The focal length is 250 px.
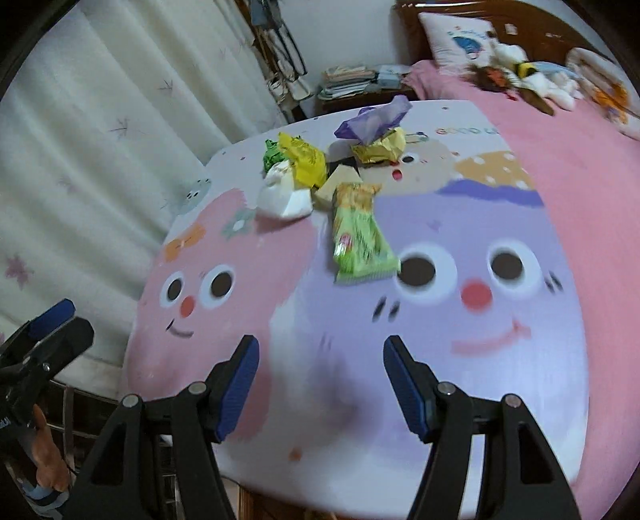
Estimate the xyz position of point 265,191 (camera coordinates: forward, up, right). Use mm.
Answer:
(263, 95, -63)

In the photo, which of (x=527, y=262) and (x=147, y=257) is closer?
(x=527, y=262)

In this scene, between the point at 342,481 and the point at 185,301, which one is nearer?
the point at 342,481

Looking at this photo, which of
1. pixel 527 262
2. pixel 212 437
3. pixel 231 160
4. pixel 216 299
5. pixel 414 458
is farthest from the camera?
pixel 231 160

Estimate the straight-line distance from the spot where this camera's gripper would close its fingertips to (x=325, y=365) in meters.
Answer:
0.102

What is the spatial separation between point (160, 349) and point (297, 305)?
0.239 meters

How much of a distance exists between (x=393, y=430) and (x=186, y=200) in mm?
585

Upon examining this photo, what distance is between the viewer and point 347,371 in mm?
210

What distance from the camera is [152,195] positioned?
412 millimetres

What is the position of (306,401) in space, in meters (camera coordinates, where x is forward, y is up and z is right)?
(0.208, -0.118, -0.013)

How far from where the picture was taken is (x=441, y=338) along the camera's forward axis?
0.194m

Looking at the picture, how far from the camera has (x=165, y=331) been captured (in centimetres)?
31.6

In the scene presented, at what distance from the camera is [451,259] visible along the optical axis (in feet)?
0.734

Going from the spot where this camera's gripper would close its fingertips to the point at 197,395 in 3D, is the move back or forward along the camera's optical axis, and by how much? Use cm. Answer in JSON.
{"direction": "back", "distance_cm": 6.1}

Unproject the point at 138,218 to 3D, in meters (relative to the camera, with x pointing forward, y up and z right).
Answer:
(0.406, 0.120, -0.387)

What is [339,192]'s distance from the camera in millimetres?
262

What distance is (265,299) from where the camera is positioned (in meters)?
0.279

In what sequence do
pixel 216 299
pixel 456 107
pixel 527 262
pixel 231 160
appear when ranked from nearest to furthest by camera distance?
1. pixel 527 262
2. pixel 216 299
3. pixel 456 107
4. pixel 231 160

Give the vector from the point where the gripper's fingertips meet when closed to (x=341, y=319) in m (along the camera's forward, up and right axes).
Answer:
(0.107, -0.008, 0.019)

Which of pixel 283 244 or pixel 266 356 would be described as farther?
pixel 283 244

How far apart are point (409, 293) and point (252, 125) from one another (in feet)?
2.521

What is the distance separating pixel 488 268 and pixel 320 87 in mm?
1302

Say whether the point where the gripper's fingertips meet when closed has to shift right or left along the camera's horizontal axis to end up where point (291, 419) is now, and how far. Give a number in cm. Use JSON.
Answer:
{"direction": "left", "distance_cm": 2.9}

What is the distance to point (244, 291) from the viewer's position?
29.6 cm

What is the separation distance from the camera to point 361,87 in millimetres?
858

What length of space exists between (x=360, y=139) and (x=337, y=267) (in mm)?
169

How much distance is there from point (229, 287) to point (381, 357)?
0.687ft
